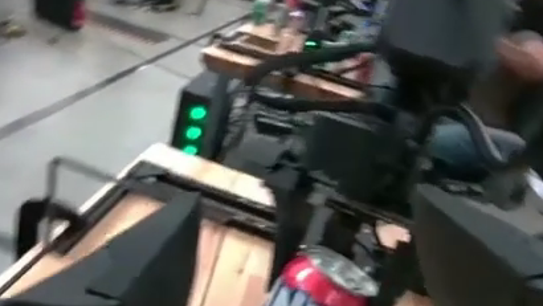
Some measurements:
Query: How far is the spot at <223, 122> from me, looking through this camera? [cm] No need to be exact. Digits only.
Result: 218
Query: So how far away from us is the spot at <199, 77> in this picture? [cm] No need to be exact. Digits only.
Result: 244
Query: Say how far the spot at <53, 289> is from the spot at <164, 139>. [cm] No need to be exact. Digits only.
Result: 282
Query: Need depth of the spot at <164, 139> from the camera. [cm] No need to be exact. Digits only.
Result: 280
Query: If you measured from the camera, would the spot at <399, 44> or the spot at <356, 92> be closer?
Result: spot at <399, 44>
Query: How much distance separates the camera from the spot at <53, 289>? [cm] No need to be exact. Digits only.
Result: 6
Query: Give the 3D distance separating the spot at <199, 77> and the spot at <356, 92>. [cm] No need to be exact. Digits only.
Result: 105
Query: If I drew a straight line from the spot at <159, 268> to the spot at <399, 44>, how long would it be? [cm] No need to be exact. Digits only.
Result: 19
